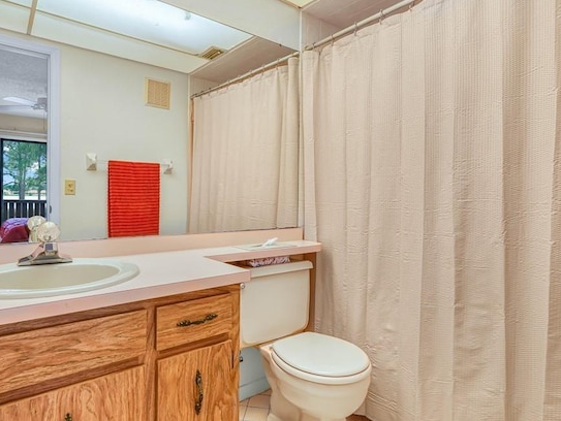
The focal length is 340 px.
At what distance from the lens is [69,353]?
85cm

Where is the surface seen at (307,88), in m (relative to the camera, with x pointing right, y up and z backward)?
(0.15, 0.69, -1.94)

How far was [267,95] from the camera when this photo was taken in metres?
2.02

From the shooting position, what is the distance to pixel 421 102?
1483 millimetres

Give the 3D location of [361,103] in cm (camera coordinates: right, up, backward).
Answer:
(40, 53, -172)

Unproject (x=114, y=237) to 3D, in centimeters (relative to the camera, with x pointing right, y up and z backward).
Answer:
(-70, -11, -142)

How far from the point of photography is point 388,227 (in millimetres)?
1630

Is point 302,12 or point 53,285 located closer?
point 53,285

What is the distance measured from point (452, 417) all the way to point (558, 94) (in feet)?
4.07

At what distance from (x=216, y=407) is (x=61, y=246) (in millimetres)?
826

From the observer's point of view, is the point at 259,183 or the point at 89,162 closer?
the point at 89,162

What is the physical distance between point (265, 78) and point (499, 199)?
1371mm

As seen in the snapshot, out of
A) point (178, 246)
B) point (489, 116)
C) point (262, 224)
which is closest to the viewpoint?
point (489, 116)

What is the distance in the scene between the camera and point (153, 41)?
5.13 ft

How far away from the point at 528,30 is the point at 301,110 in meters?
1.09

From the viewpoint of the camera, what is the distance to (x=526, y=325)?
4.05 feet

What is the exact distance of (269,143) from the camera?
2.01 metres

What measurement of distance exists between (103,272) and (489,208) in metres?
1.41

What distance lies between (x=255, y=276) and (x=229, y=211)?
1.37ft

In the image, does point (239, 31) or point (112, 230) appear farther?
point (239, 31)

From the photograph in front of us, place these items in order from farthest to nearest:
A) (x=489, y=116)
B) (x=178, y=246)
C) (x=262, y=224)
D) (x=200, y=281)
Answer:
1. (x=262, y=224)
2. (x=178, y=246)
3. (x=489, y=116)
4. (x=200, y=281)

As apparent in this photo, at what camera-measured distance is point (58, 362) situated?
2.73 feet

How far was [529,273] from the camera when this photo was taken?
123 cm
